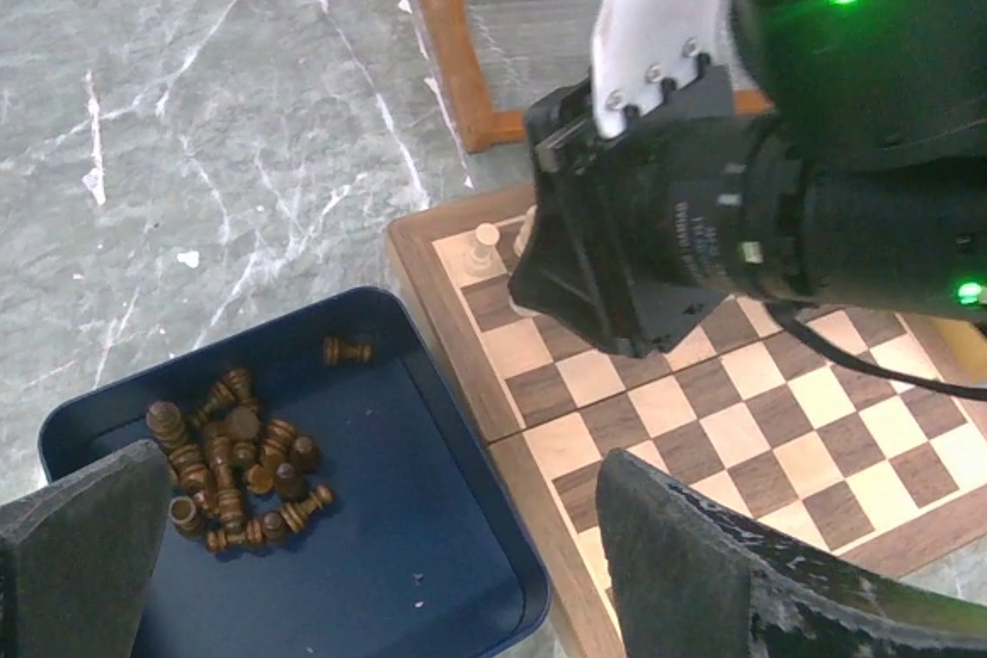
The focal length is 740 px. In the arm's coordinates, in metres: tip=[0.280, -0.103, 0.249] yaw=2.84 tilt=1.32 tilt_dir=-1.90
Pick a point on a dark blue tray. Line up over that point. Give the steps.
Dark blue tray: pixel (298, 636)
Where the gripper would land: (342, 605)
Offset right in the image ≈ -0.020 m
Offset up in the image ≈ -0.016 m
Image right, in the arm's axes = (cos(yaw), sin(yaw)) = (cos(2.84), sin(2.84)) = (-0.955, 0.297)
Image up, in the arm's axes = (-sin(yaw), cos(yaw)) = (-0.297, -0.955)
Move = offset right · image right + offset up · image up = -0.020 · (-0.955, 0.297) + (-0.016) · (-0.297, -0.955) = (0.024, 0.009) m
Goal = tip + move = (0.280, -0.103) + (0.024, 0.009) = (0.304, -0.094) m
Distance to move = √(0.024² + 0.009²) = 0.026 m
Lined up to begin with (within 0.02 m)? 0.026 ≥ 0.02, so no
